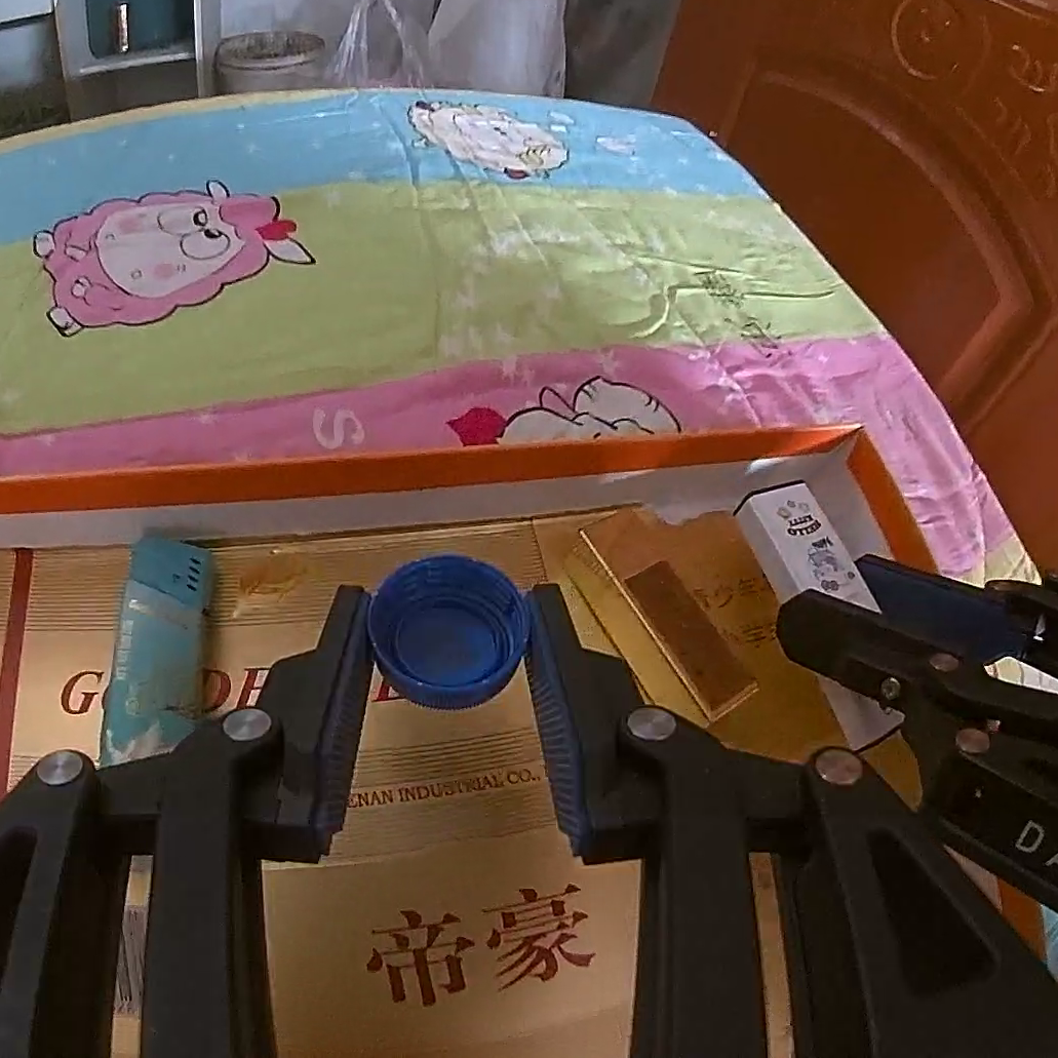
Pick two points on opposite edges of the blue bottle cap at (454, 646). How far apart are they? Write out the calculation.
Real span ≈ 3.1 cm
Edges: (432, 555), (470, 707)
Span in pixels = √((470 - 432)² + (707 - 555)²) = 157 px
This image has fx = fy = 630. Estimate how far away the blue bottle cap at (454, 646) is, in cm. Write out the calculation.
Depth = focal length · real span / span in pixels = 630 · 3.1 / 157 = 12.4 cm
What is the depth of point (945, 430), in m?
0.240
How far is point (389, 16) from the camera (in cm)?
90.1
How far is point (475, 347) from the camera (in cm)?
22.2
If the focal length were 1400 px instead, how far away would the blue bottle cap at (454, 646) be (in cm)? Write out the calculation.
Depth = focal length · real span / span in pixels = 1400 · 3.1 / 157 = 27.6 cm
